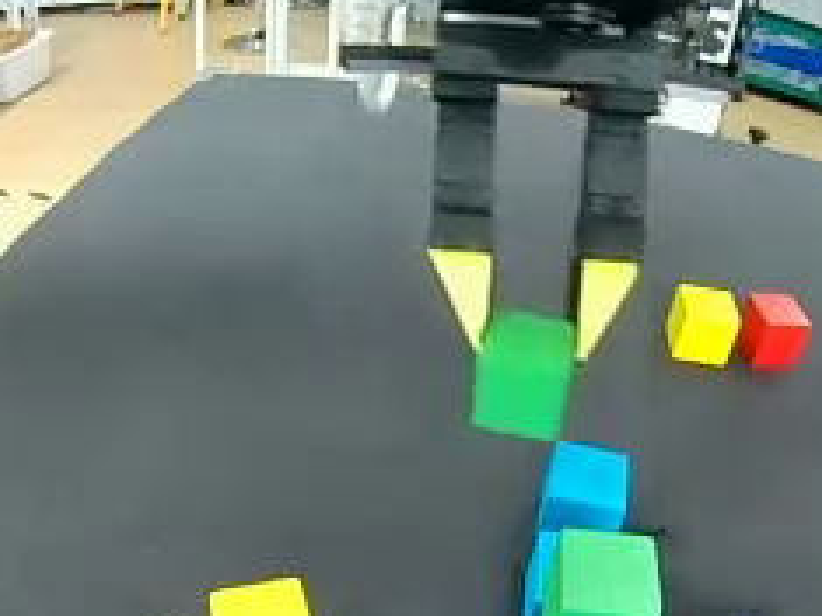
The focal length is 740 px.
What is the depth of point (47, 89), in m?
2.644
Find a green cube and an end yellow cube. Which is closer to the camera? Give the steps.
Green cube: pixel (606, 589), depth ~ 20.3 cm
End yellow cube: pixel (708, 316), depth ~ 37.7 cm
Compare the depths: 20.3 < 37.7
Closer to the camera: green cube
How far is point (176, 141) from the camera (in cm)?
52.6
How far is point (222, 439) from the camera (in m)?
0.307
